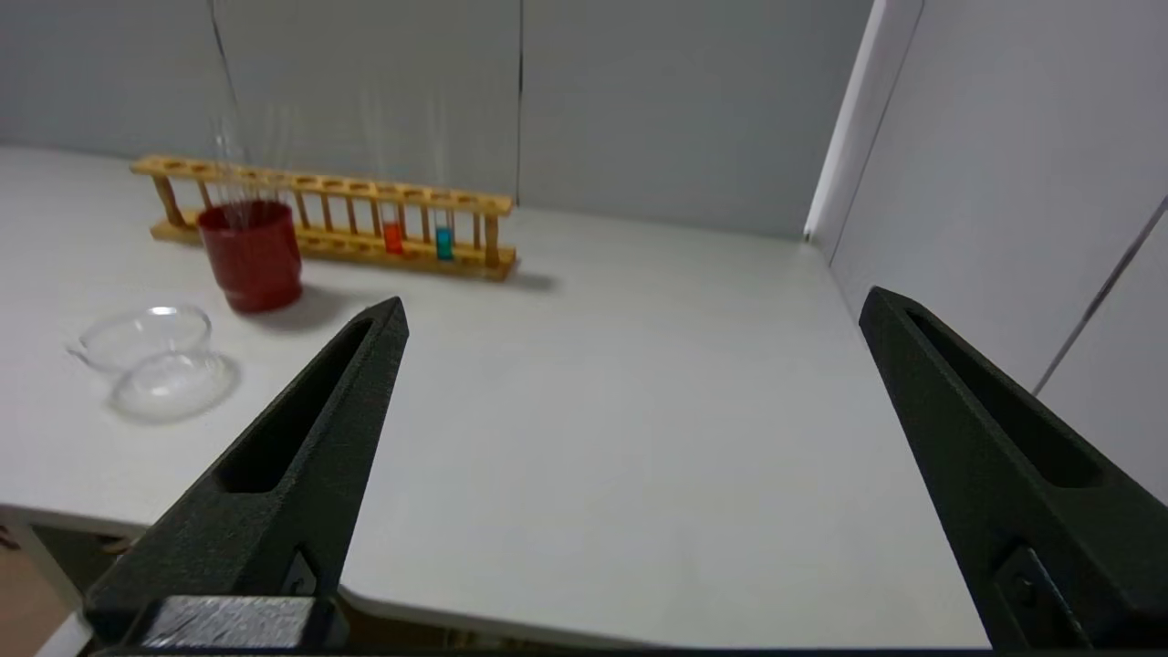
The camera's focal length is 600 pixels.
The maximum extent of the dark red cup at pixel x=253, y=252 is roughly 10.5 centimeters.
